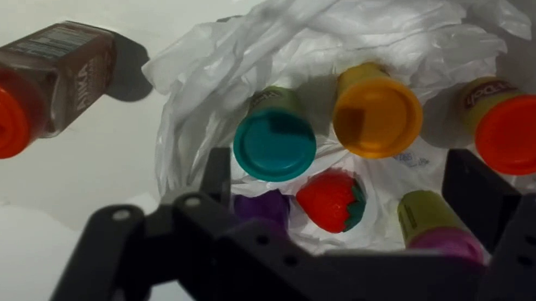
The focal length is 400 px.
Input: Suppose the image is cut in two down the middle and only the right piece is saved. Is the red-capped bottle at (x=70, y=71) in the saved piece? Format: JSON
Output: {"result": "no"}
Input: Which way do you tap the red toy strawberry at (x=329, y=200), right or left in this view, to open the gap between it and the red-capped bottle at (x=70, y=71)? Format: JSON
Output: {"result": "right"}
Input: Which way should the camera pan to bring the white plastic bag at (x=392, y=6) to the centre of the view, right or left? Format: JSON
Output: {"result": "right"}
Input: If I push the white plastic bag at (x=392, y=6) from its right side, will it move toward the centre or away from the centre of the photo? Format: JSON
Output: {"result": "toward the centre"}
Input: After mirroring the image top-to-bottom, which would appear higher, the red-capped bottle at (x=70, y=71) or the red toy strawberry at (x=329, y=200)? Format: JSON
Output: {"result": "the red toy strawberry"}
